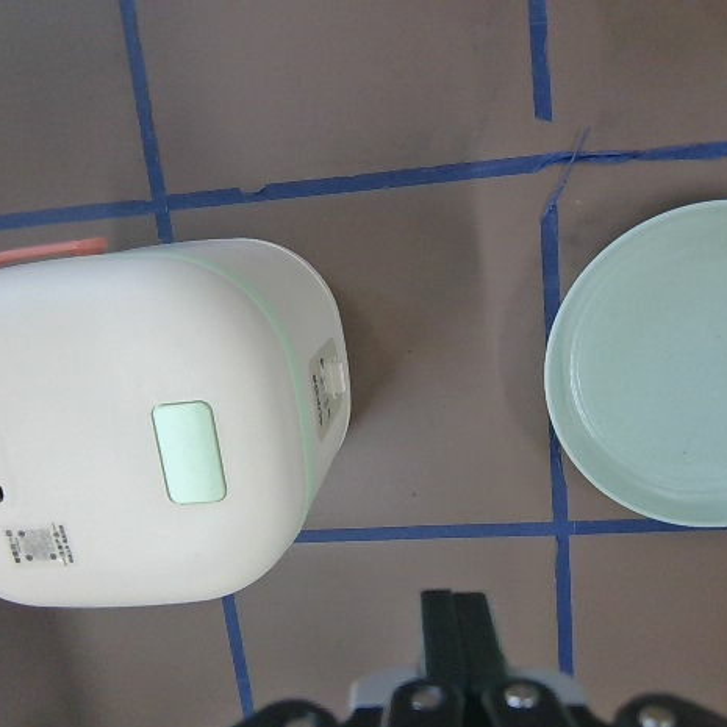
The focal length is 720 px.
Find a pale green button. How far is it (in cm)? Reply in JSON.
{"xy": [185, 426], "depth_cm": 29.8}
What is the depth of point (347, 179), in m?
0.446
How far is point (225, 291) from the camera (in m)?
0.301
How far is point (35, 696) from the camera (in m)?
0.587
